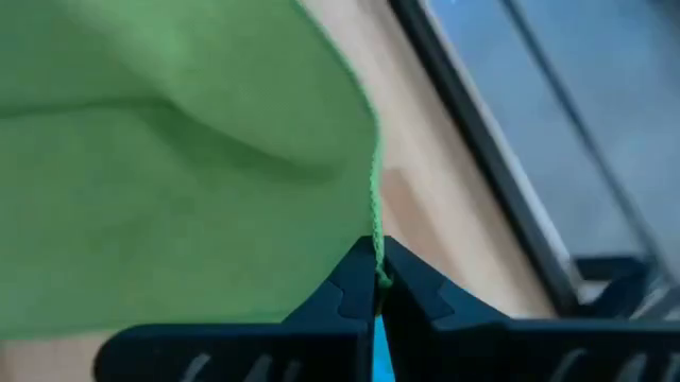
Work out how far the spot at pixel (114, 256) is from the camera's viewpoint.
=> Around 0.217 m.
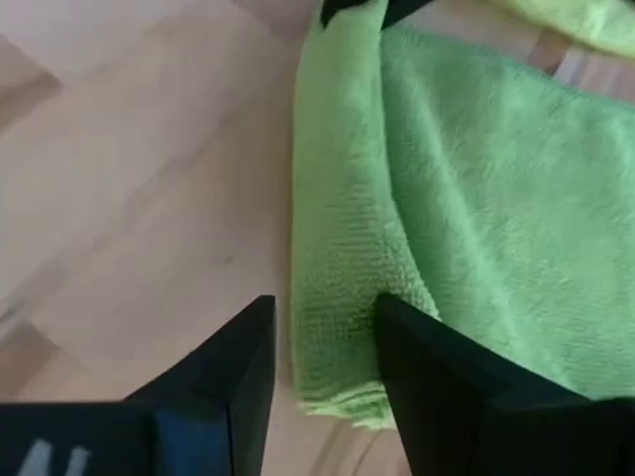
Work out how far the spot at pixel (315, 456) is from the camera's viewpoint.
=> Around 0.112 m.
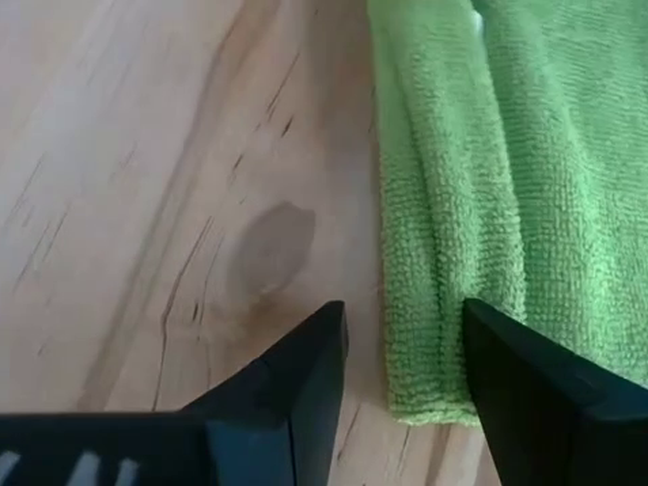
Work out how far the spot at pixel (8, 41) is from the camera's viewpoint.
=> Around 0.102 m.
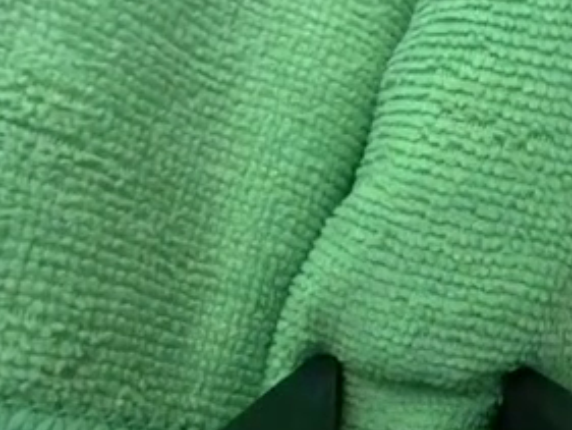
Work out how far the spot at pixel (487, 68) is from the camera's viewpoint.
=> Around 0.097 m.
